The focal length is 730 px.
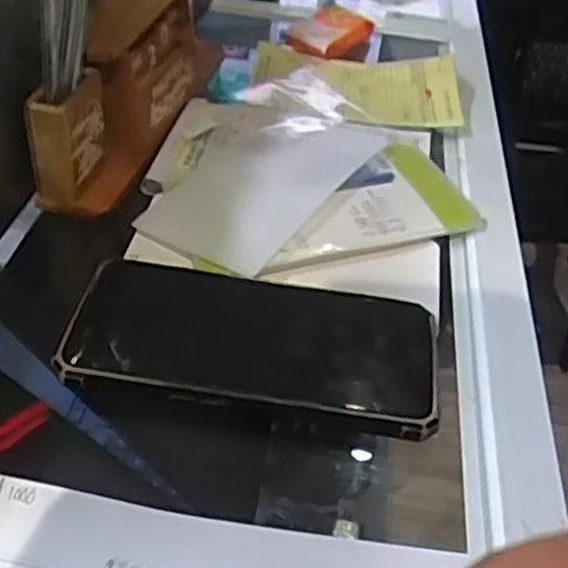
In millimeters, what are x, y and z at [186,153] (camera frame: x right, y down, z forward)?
(-62, -83, 467)

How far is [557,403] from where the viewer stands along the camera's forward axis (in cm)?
168.5

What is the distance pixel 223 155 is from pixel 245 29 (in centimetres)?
30.8

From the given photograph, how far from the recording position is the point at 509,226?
436 millimetres

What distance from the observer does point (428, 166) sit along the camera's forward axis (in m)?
0.465

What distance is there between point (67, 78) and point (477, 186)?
256 mm

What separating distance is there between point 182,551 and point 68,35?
0.830 ft

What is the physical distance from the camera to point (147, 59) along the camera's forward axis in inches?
18.20

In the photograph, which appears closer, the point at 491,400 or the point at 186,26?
the point at 491,400

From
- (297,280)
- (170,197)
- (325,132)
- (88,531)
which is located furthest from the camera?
(325,132)

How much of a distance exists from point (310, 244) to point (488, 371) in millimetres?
116

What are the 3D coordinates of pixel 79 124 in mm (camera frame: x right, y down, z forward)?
(-111, -86, 396)

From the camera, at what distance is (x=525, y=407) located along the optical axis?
328mm

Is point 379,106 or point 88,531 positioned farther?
point 379,106

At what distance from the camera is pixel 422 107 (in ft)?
1.765

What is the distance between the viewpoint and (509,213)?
17.62 inches

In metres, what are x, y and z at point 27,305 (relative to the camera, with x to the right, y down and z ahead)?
(-0.148, 0.012, 0.420)

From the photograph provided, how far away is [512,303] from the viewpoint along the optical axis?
379 mm

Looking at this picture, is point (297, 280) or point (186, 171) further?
point (186, 171)

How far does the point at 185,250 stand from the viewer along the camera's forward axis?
0.387 metres

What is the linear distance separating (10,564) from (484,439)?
193 mm

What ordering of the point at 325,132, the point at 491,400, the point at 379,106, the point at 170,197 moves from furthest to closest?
the point at 379,106
the point at 325,132
the point at 170,197
the point at 491,400

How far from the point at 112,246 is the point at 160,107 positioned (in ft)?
0.332
